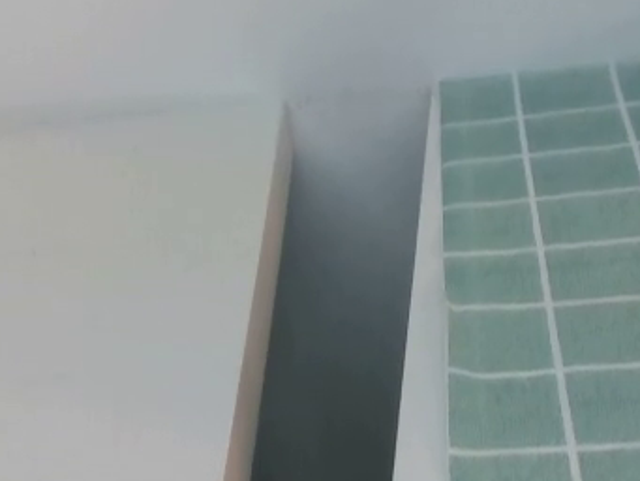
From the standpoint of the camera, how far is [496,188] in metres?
0.536

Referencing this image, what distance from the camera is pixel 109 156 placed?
65.3 centimetres

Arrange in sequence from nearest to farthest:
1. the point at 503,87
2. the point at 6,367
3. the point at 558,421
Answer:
1. the point at 558,421
2. the point at 6,367
3. the point at 503,87

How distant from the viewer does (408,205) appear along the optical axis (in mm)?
693

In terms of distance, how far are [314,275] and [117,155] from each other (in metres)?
0.151

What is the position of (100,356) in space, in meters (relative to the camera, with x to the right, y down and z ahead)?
(-0.094, 0.049, 0.485)

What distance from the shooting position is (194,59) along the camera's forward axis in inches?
26.13

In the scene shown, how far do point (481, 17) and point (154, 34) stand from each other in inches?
7.24

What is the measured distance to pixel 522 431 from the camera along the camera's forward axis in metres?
0.389

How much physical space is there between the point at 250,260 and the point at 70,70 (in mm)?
214

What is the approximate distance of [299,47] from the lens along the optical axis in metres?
0.653

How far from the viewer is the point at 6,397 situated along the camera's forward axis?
1.544 ft

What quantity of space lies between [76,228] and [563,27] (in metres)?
0.282

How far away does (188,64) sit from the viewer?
0.666 metres

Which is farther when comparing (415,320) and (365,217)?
(365,217)

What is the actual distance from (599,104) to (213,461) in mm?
293

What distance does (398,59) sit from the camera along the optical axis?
649 mm

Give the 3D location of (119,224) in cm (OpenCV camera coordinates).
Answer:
(-10.3, -0.8, 58.4)

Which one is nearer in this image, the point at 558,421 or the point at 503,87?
the point at 558,421

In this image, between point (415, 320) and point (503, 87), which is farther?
point (503, 87)

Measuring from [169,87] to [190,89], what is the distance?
0.040 ft

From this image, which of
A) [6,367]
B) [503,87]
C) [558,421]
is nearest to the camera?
[558,421]

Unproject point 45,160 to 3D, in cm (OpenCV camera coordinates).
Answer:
(-15.9, -4.6, 66.3)
